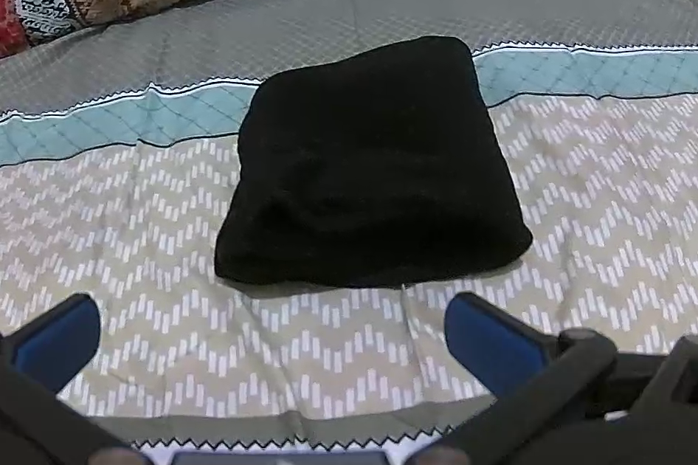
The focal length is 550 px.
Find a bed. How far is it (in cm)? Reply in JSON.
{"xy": [672, 195], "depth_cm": 34.6}
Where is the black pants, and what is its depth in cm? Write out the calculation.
Location: (377, 173)
Endpoints: (229, 206), (499, 145)
Size in pixels = √((499 - 229)² + (206 - 145)²) = 277 px
Real size ≈ 18.7 cm
Distance = focal length × real size / size in pixels = 550 × 18.7 / 277 = 37.1 cm
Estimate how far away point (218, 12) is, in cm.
66.2
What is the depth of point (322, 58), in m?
0.566
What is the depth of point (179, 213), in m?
0.430
